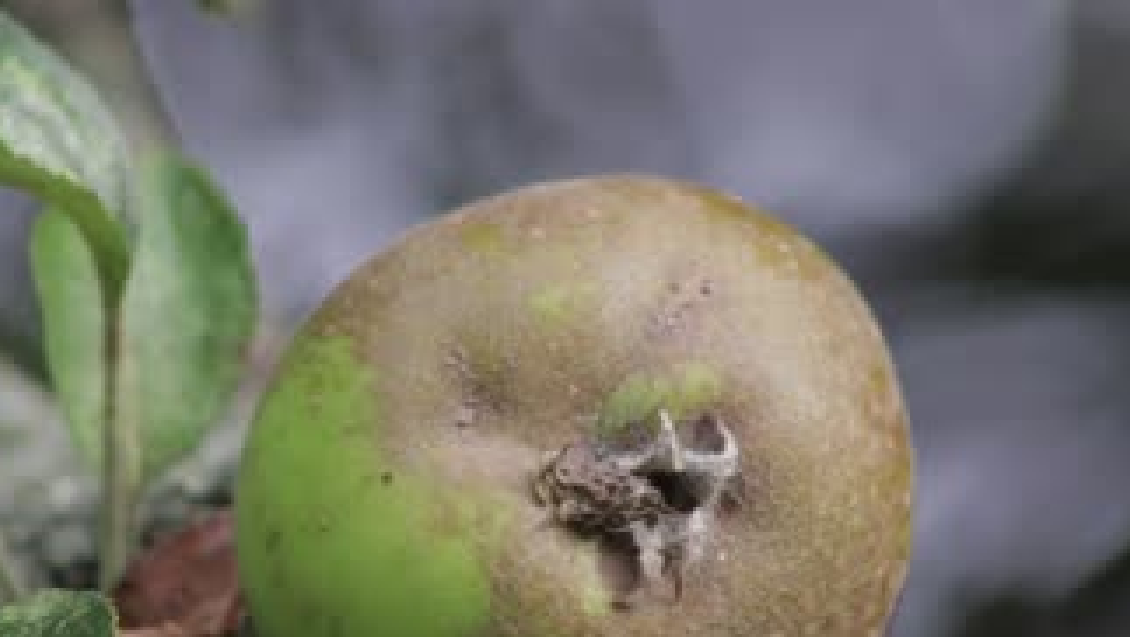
Teleop here, how wide is the green leaf at pixel (155, 320) so I can set the jaws? Tell me briefly. Around 2.5 cm across.
Say which is nearer to the lens: the green leaf at pixel (155, 320) or the apple. Tell me briefly. Closer: the apple
Please determine how far apart the green leaf at pixel (155, 320) and the apple at pixel (582, 498) are. Tell me briefly. Around 9.5 cm, point to point.
